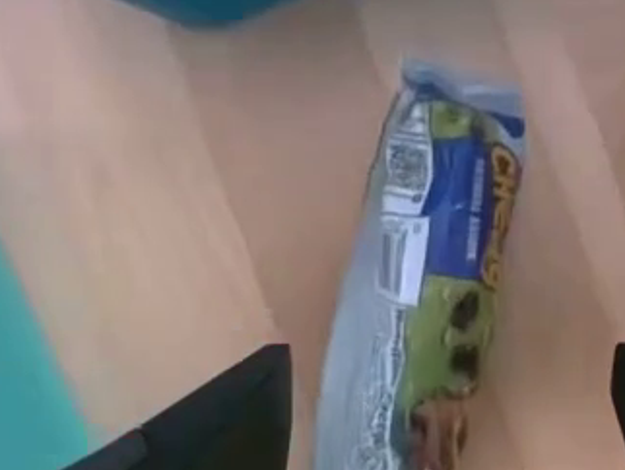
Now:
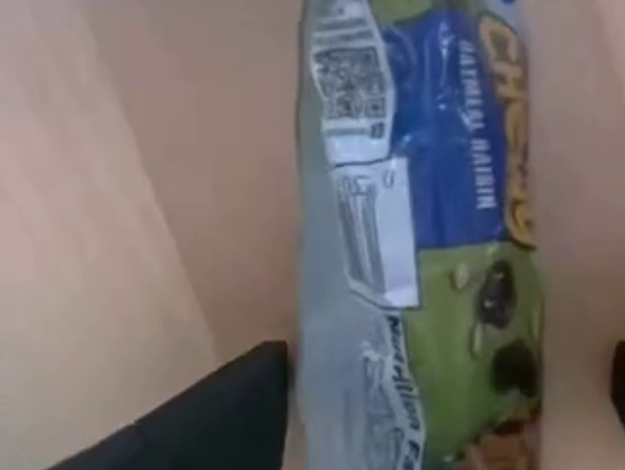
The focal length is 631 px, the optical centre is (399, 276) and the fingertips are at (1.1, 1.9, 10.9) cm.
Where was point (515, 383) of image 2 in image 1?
[464, 369]
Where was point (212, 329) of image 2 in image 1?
[268, 304]
